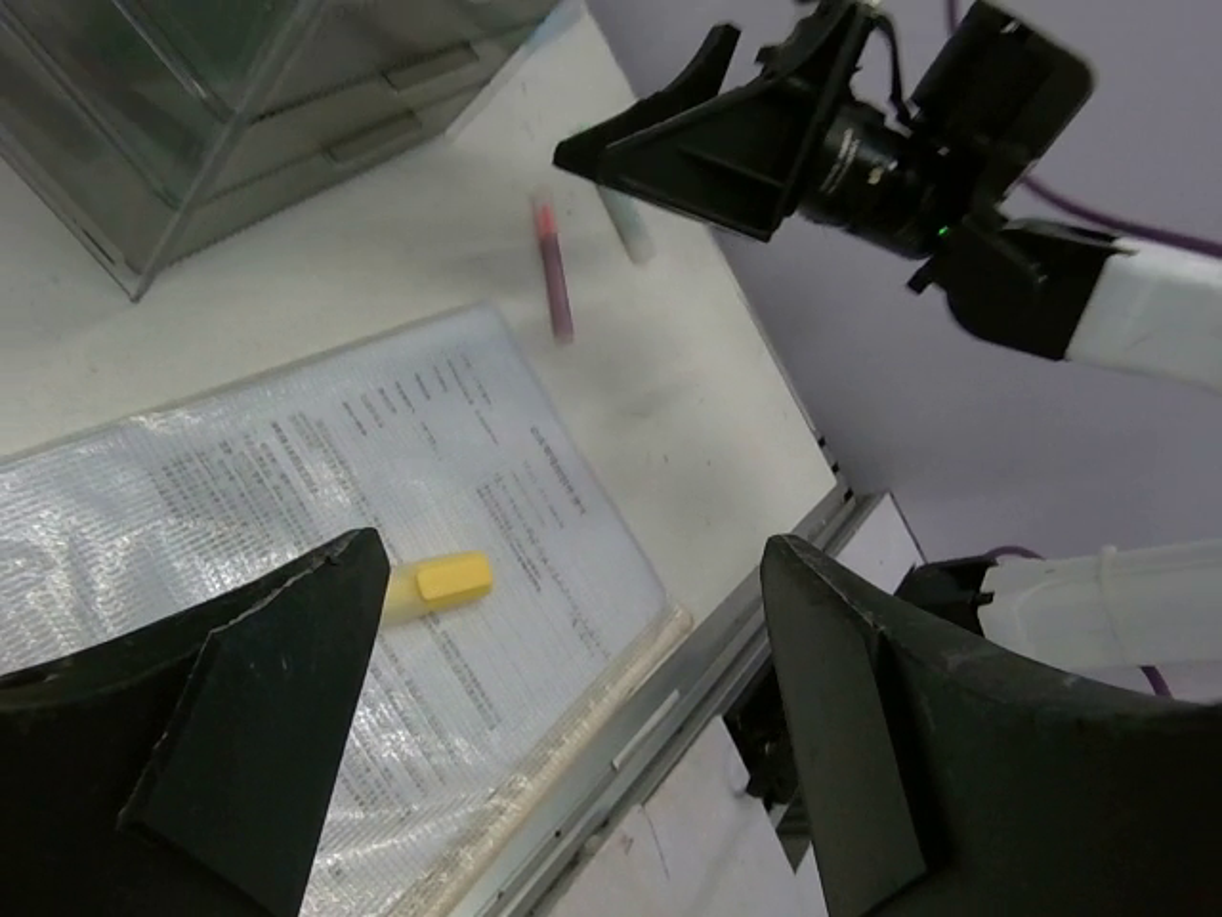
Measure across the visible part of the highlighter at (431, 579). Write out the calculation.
True size: about 2.5 cm
Opposite edges: (426, 561), (441, 612)
Size in pixels = sqrt((441 - 426)^2 + (612 - 561)^2) = 53 px
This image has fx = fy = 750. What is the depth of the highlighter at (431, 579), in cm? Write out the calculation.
Depth = focal length * true size / size in pixels = 750 * 2.5 / 53 = 35.4 cm
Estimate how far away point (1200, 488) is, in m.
0.625
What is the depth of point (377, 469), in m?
0.360
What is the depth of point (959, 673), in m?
0.077
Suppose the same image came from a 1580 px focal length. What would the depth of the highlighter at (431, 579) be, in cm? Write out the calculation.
Depth = focal length * true size / size in pixels = 1580 * 2.5 / 53 = 74.5 cm
